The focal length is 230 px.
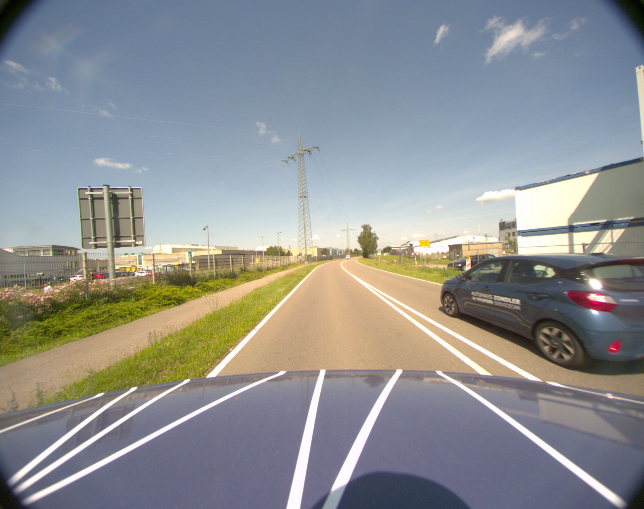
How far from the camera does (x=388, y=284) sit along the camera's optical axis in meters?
12.2

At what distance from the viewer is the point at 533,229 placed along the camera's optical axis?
13241mm

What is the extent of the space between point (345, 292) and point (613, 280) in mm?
7966

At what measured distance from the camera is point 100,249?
27.9ft

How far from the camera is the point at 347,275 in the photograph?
59.9 ft

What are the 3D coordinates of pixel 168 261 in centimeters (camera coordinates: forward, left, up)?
(986, 675, -18)

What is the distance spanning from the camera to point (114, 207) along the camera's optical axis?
8612 millimetres

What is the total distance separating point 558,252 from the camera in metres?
12.4

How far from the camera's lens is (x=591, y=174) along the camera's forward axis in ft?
36.5

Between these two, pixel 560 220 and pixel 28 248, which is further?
pixel 28 248

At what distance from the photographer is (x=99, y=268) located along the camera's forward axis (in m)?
6.81

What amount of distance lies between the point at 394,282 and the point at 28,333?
1321cm

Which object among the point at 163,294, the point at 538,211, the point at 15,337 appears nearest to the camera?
the point at 15,337

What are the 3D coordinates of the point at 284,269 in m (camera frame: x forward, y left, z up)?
(31.75, 5.44, -1.80)

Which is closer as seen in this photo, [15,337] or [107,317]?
[15,337]

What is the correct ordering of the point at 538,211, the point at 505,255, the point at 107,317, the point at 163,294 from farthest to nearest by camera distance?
the point at 505,255
the point at 538,211
the point at 163,294
the point at 107,317

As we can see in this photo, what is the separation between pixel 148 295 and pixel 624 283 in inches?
444

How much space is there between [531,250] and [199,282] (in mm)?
19044

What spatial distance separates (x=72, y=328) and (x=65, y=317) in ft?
1.76

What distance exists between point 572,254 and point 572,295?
1294cm

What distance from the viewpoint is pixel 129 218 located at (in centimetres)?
865

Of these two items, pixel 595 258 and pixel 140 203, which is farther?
pixel 595 258

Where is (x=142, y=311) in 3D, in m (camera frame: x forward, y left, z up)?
(7.53, 6.02, -1.81)
